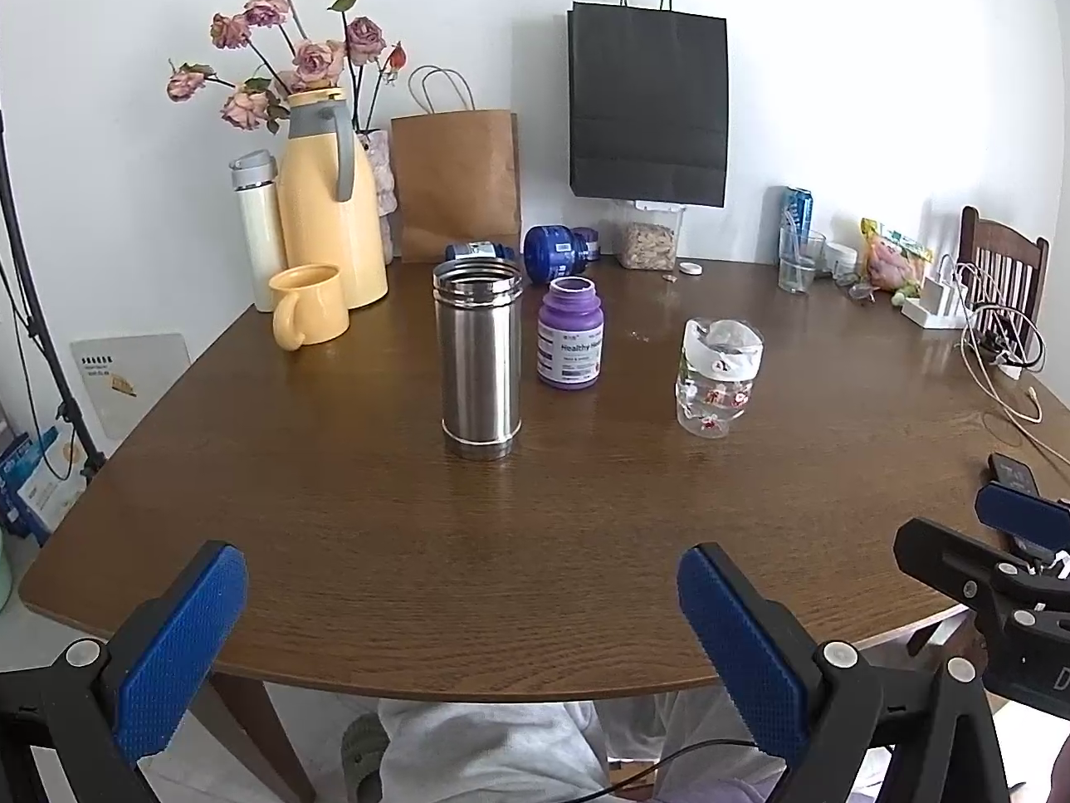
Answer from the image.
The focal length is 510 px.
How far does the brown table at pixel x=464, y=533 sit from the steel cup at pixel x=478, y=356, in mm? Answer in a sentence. Going straight from the steel cup at pixel x=478, y=356 to the brown table at pixel x=464, y=533 covers 130 millimeters.
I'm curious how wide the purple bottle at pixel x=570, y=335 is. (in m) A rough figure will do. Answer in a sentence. The physical width of the purple bottle at pixel x=570, y=335 comes out to 0.06 meters.
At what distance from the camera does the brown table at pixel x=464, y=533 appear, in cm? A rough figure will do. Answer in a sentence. The camera is separated from the brown table at pixel x=464, y=533 by 37 centimeters.
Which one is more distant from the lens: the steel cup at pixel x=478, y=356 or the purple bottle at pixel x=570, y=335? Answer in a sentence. Between the steel cup at pixel x=478, y=356 and the purple bottle at pixel x=570, y=335, the greater distance from the camera belongs to the purple bottle.
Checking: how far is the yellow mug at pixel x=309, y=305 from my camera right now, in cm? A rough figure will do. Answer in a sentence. The distance between the lens and the yellow mug at pixel x=309, y=305 is 59 centimeters.
